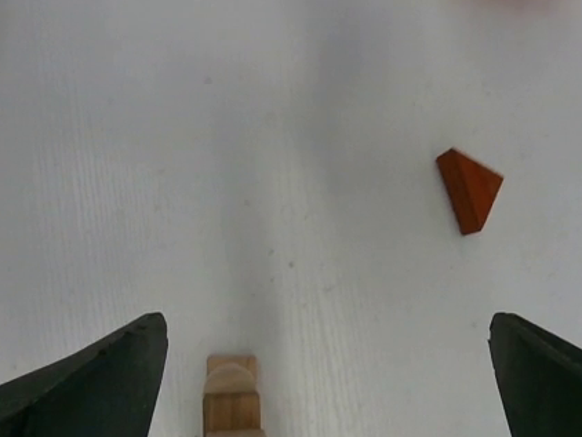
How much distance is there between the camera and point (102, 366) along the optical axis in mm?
111

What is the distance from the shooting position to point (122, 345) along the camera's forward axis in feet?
0.397

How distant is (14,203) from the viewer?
34.3 cm

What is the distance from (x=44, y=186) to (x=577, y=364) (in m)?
0.327

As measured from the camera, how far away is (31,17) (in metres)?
0.366

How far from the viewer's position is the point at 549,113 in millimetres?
401

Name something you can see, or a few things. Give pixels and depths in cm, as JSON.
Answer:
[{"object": "matte white desk", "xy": [301, 73], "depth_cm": 38.1}]

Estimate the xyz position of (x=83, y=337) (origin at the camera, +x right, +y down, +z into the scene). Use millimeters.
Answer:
(-124, 72, 333)

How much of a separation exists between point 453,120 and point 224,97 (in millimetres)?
163

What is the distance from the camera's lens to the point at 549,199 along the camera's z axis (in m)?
0.388

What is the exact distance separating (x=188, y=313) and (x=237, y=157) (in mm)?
106

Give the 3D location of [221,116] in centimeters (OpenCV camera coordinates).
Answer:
(-4.5, -6.7, 36.9)

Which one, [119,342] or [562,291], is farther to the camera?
[562,291]

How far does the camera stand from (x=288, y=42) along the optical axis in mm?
384

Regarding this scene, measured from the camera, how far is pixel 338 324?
0.352 meters

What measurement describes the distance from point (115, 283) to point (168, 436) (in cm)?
9.9

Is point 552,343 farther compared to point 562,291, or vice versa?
point 562,291

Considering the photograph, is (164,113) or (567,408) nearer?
(567,408)
